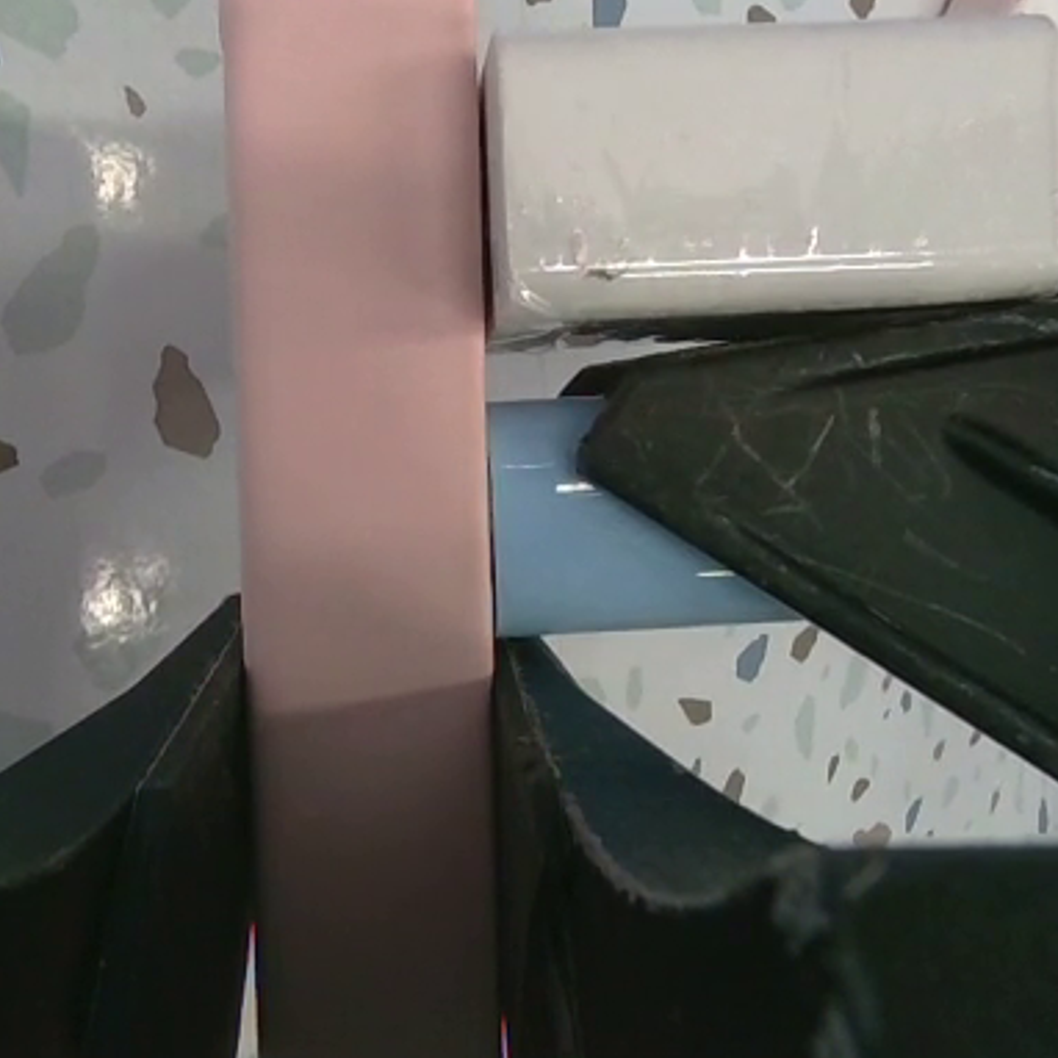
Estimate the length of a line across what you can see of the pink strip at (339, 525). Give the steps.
Physical span ≈ 2.5 cm
Endpoints: (244, 529), (485, 520)
Span in the image = √((485 - 244)² + (529 - 520)²) = 241 px
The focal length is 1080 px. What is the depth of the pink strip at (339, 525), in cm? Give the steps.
Depth = focal length × physical span / span in the image = 1080 × 2.5 / 241 = 11.2 cm
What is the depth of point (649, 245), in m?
0.101
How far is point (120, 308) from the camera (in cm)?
18.4
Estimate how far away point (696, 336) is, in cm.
12.1
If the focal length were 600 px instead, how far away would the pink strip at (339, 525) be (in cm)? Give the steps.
Depth = focal length × physical span / span in the image = 600 × 2.5 / 241 = 6.2 cm
